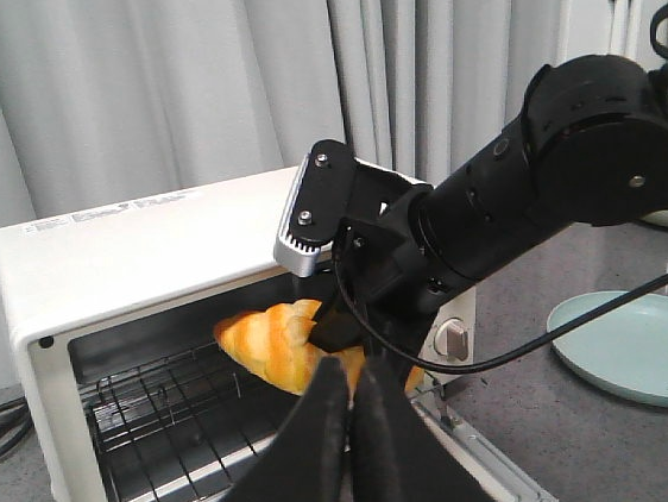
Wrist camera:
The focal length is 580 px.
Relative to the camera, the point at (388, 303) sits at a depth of 32.0cm.
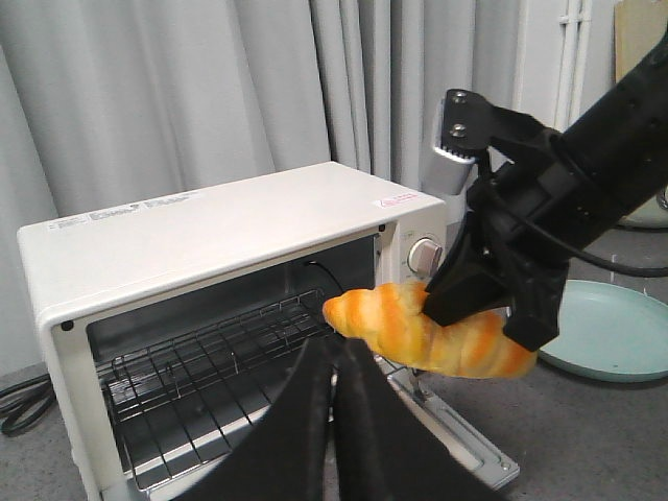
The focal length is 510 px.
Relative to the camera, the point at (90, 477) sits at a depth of 37.7cm.
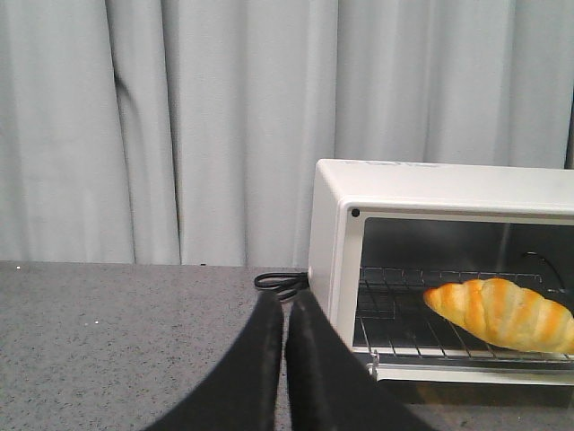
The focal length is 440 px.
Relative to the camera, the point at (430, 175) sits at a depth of 51.8cm.
